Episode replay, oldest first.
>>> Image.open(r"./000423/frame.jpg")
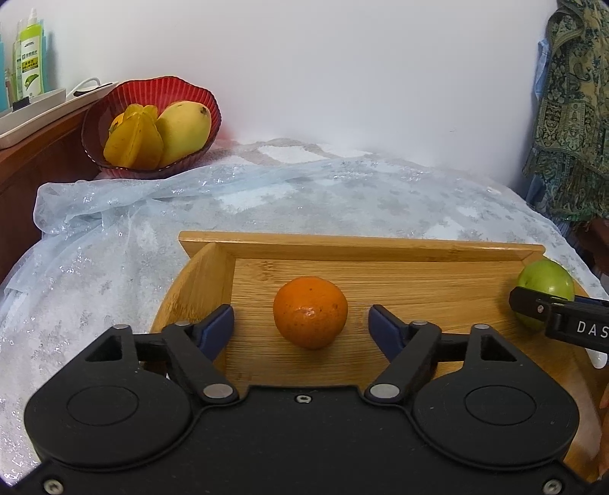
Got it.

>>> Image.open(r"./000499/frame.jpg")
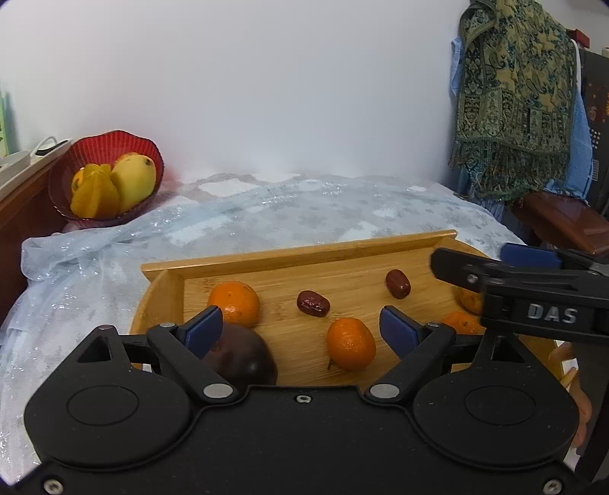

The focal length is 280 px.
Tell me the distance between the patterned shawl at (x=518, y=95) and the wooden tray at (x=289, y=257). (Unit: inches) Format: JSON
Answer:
{"result_in": 28.9}
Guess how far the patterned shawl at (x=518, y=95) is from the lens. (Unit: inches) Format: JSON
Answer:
{"result_in": 20.1}
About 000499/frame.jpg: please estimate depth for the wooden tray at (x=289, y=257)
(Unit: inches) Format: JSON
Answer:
{"result_in": 11.0}
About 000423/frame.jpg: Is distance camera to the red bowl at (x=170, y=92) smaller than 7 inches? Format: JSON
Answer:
{"result": false}
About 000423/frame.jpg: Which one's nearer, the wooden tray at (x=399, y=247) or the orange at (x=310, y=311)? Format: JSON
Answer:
{"result": "orange"}
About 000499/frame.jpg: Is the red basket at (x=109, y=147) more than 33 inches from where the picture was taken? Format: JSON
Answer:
{"result": false}
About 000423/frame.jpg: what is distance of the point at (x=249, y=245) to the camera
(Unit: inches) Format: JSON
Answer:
{"result_in": 7.8}
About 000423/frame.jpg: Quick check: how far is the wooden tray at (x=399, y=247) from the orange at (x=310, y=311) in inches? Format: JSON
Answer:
{"result_in": 4.2}
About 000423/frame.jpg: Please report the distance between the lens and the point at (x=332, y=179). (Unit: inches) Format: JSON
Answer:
{"result_in": 14.0}
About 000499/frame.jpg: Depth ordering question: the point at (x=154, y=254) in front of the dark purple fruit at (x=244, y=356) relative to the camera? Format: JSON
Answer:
{"result": false}
